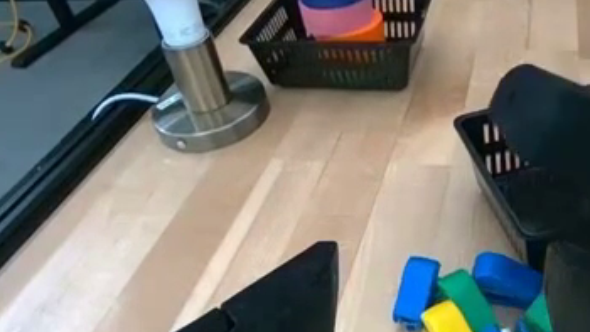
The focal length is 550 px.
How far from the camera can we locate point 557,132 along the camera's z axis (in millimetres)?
178

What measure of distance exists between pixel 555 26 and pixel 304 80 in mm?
260

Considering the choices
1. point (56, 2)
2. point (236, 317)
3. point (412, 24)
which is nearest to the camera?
point (236, 317)

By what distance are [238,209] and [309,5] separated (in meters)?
0.18

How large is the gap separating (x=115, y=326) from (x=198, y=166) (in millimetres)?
150

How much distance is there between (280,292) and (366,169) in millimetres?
336

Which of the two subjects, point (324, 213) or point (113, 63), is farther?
point (113, 63)

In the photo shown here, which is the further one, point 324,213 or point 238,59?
point 238,59

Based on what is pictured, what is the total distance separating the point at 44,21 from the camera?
3495 mm

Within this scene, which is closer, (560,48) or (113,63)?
(560,48)

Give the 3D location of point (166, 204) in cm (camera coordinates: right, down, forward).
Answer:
(-9.4, 2.9, 43.3)

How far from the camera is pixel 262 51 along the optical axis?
0.50 m

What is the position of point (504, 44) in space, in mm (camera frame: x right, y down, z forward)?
(205, -120, 510)

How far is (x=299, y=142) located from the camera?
0.46 m

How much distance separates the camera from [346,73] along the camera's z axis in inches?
18.96

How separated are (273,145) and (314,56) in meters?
0.09

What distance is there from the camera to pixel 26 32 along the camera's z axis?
11.190 feet

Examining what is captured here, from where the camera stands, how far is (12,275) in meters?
0.41

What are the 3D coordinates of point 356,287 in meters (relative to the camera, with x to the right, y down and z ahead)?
(0.038, 0.074, 0.329)

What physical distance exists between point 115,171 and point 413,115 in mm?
252

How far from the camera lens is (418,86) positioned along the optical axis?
0.48 metres

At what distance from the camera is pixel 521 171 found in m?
0.36

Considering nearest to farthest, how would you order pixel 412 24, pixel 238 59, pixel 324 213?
pixel 324 213 → pixel 412 24 → pixel 238 59
